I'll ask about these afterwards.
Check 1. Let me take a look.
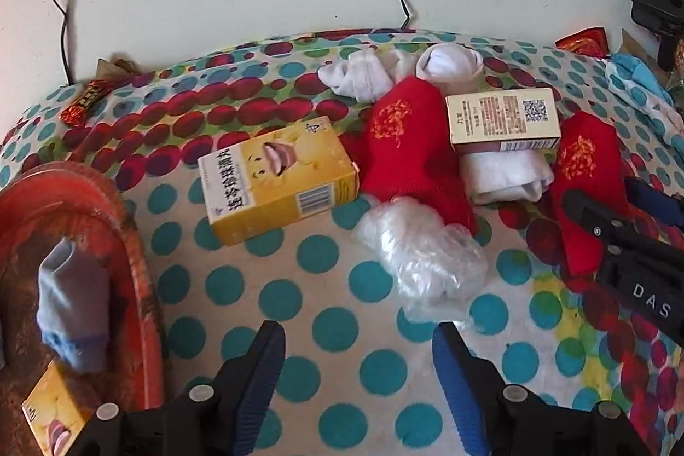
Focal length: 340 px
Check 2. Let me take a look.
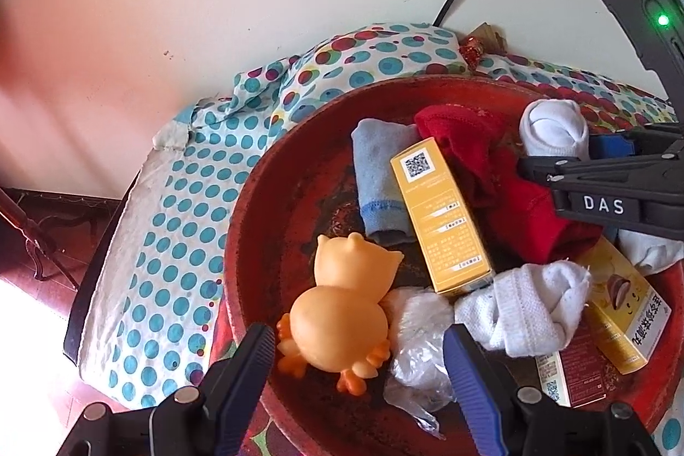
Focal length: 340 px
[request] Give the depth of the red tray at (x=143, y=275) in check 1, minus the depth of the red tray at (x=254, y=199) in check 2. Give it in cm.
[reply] -6.7 cm
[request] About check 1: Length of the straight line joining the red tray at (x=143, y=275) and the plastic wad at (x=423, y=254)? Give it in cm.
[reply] 13.7 cm
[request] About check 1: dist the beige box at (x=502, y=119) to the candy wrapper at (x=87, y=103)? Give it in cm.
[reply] 37.0 cm
